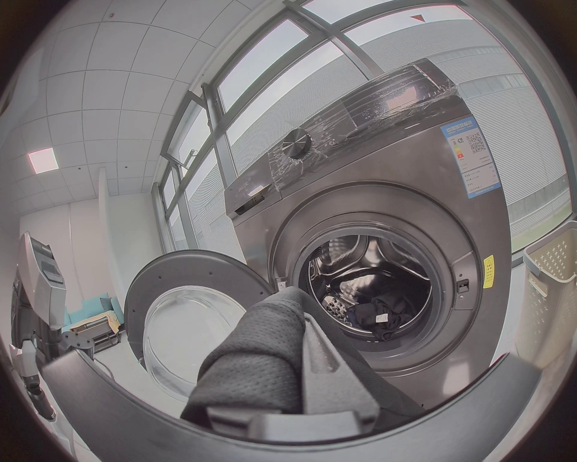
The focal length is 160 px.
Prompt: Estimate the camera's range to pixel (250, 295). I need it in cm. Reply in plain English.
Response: Roughly 34.9 cm from the viewpoint.

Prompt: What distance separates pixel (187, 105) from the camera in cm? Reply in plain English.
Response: The depth is 151.0 cm.

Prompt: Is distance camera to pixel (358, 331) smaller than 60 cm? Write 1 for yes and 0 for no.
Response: 1

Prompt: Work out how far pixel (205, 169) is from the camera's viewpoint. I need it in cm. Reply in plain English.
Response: Pixel (205, 169) sits about 189.6 cm away.

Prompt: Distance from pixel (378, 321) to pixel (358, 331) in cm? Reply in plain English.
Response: That's roughly 6.1 cm.

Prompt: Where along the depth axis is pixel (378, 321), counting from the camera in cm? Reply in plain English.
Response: Pixel (378, 321) sits about 33.9 cm away.

